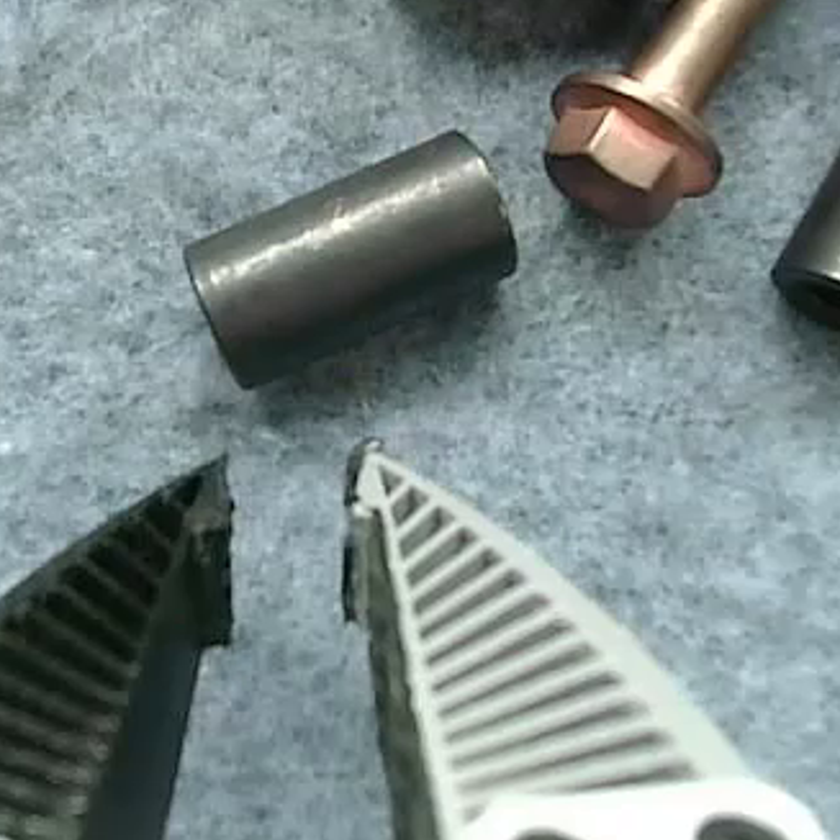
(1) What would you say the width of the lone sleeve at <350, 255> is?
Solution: 1.7 cm
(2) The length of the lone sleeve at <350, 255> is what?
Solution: 3.4 cm
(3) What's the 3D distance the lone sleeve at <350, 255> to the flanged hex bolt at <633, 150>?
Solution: 3.2 cm
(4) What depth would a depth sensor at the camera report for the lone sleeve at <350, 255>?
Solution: 12.5 cm
